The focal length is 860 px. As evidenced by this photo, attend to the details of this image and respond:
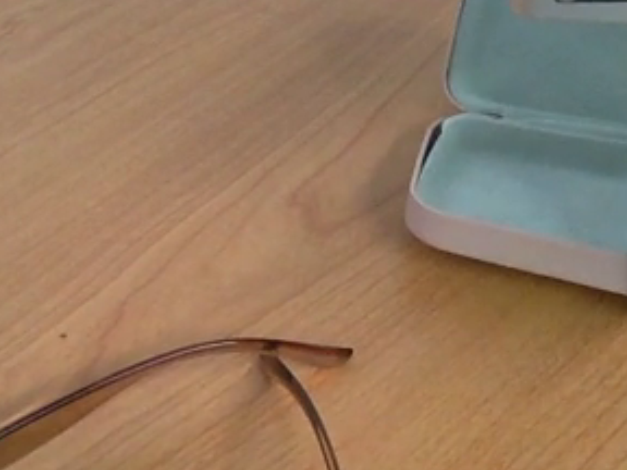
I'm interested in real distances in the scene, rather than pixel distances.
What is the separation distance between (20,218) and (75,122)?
52mm

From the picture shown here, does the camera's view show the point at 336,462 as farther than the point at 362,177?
No

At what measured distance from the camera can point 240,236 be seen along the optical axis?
0.999ft

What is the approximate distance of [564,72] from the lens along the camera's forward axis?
1.000 ft

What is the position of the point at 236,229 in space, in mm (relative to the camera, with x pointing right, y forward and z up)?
(-28, 307, 2)

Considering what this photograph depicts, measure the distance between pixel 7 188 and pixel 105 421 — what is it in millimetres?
109

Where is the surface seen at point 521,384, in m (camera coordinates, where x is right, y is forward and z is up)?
(0.064, 0.270, -0.047)

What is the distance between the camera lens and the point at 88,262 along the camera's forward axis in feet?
0.968

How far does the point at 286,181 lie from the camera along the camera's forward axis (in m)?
0.322

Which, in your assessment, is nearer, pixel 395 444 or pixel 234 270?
pixel 395 444

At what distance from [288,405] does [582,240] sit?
11.5 cm

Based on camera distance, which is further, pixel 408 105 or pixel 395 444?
pixel 408 105

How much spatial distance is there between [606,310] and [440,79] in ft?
0.397

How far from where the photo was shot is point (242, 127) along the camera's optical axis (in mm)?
340

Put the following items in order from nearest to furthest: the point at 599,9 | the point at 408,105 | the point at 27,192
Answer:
the point at 599,9 < the point at 27,192 < the point at 408,105

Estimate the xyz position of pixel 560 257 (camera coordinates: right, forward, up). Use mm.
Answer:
(77, 279, -8)

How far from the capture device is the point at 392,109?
348 mm

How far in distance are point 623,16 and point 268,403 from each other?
0.470ft

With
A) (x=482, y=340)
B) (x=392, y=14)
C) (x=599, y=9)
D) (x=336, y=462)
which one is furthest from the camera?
(x=392, y=14)

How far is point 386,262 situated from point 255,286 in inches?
1.81

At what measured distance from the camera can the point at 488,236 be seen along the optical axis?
0.281 m

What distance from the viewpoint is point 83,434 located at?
25.3cm

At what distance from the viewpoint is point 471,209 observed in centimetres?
30.4
